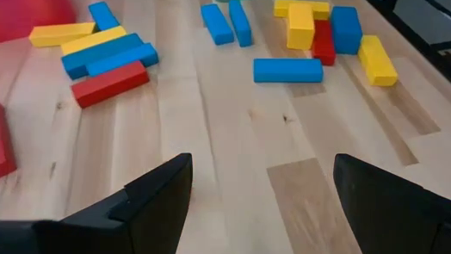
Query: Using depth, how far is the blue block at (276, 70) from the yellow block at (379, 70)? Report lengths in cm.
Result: Roughly 11.1 centimetres.
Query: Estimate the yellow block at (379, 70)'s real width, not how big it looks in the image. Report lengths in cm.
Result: I'd say 2.9 centimetres.
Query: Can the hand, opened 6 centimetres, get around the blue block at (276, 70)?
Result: Yes
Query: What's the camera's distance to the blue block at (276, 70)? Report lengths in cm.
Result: Around 30.0 centimetres.
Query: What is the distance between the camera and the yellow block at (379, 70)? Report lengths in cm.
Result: The depth is 29.9 centimetres.
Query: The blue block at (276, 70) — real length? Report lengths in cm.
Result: I'd guess 7.5 centimetres.
